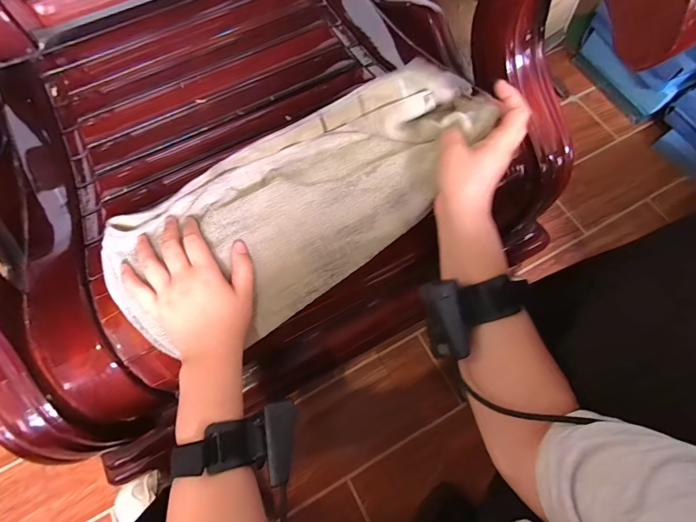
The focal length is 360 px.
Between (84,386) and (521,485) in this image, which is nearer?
(521,485)

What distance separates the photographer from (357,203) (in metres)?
0.38

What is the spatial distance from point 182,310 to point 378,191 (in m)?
0.22

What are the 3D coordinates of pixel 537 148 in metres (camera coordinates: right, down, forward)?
(0.224, -0.133, 0.428)

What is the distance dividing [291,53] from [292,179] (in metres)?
0.29

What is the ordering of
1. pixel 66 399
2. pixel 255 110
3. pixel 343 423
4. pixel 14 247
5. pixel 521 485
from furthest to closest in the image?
1. pixel 343 423
2. pixel 255 110
3. pixel 14 247
4. pixel 66 399
5. pixel 521 485

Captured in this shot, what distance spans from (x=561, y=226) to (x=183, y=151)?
0.74 m

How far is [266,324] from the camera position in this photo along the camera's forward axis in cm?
38.1

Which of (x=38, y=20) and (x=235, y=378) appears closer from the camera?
(x=235, y=378)

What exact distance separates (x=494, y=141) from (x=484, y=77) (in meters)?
0.16

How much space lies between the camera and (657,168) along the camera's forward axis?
35.70 inches

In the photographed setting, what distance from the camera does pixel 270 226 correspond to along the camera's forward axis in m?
0.37

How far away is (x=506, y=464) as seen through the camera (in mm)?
312

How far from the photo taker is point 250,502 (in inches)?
11.48

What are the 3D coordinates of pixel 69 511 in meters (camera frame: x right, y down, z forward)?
(-0.457, 0.412, 0.593)

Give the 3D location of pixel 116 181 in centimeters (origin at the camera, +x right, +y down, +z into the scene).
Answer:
(-28.7, -9.8, 44.6)

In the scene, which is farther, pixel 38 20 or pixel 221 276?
pixel 38 20

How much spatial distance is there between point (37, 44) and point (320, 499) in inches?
32.93

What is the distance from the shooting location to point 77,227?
0.42m

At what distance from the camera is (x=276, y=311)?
380mm

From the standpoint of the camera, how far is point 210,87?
0.54 m

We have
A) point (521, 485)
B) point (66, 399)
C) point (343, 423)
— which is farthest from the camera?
point (343, 423)

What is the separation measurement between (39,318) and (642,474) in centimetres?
49.4
